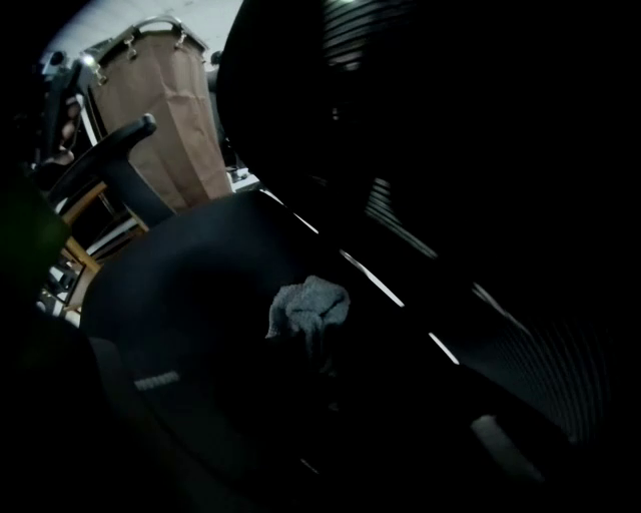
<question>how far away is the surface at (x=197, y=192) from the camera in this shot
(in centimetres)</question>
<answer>43.6 centimetres</answer>
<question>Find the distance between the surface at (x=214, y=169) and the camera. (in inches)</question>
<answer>19.8 inches</answer>
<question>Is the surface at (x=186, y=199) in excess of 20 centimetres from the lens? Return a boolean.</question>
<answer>True</answer>
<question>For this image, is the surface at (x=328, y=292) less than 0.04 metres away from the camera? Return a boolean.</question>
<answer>False</answer>
